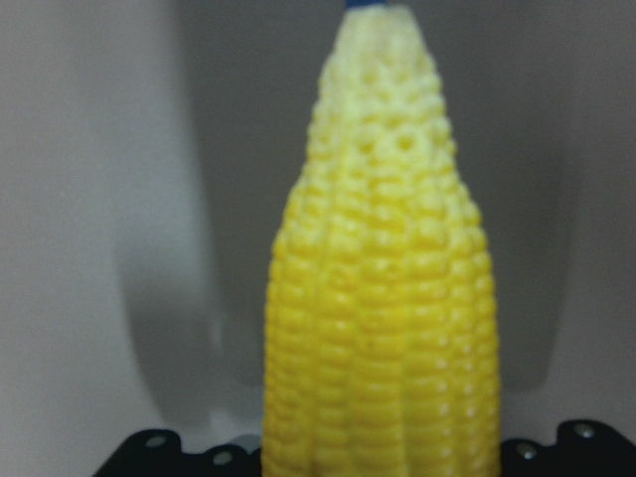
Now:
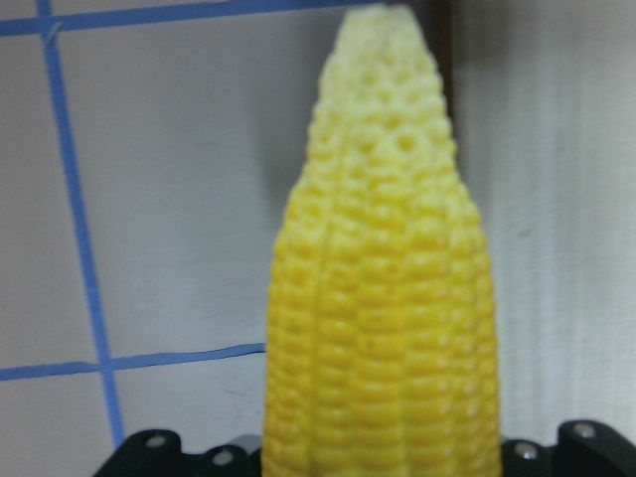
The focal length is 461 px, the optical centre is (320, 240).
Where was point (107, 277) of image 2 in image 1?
hidden
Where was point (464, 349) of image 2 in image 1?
moved
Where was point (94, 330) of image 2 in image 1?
hidden
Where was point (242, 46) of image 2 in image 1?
out of view
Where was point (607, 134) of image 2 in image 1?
out of view
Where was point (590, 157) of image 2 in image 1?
out of view
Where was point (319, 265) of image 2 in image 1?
moved
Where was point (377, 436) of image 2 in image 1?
moved
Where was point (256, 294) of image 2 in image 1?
out of view
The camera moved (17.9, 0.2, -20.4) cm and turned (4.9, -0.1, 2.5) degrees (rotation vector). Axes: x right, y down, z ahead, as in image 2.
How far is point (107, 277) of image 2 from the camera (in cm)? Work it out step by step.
In image 1: hidden, so can't triangulate
Depth ≈ 33.9 cm
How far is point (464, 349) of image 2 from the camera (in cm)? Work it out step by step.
In image 1: it moved, so can't triangulate
Depth ≈ 11.0 cm
